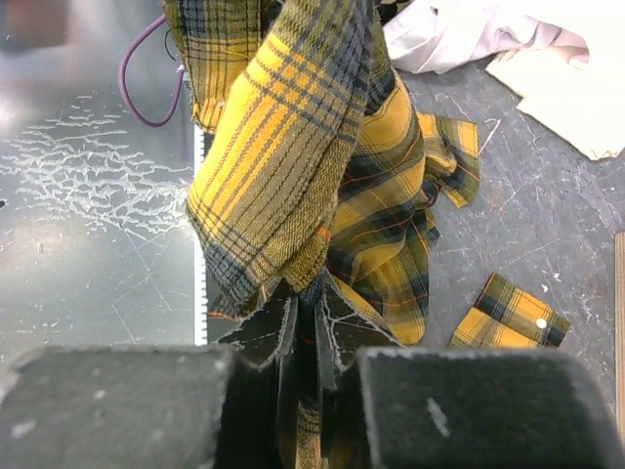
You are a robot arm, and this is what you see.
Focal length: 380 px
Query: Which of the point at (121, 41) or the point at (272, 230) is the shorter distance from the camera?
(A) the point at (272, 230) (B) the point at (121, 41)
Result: (A) the point at (272, 230)
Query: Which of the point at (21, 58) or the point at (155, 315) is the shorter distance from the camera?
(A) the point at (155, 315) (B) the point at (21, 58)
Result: (A) the point at (155, 315)
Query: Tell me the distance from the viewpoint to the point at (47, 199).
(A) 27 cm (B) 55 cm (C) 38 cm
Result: (B) 55 cm
